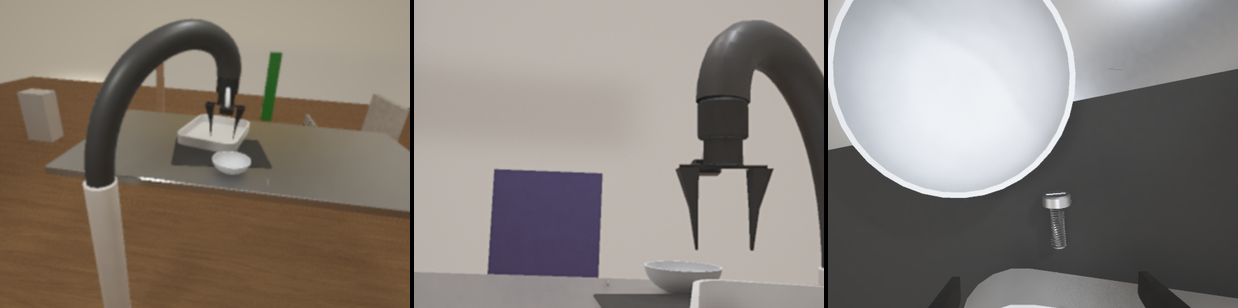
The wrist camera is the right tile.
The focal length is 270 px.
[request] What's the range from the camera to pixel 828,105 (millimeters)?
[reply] 174 millimeters
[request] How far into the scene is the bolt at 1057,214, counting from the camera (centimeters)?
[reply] 17.6 centimeters
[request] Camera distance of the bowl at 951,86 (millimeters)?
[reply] 172 millimeters
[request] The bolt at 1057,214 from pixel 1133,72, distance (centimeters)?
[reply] 10.8 centimeters
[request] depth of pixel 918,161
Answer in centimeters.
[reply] 16.0 centimeters
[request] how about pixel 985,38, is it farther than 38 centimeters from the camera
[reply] No
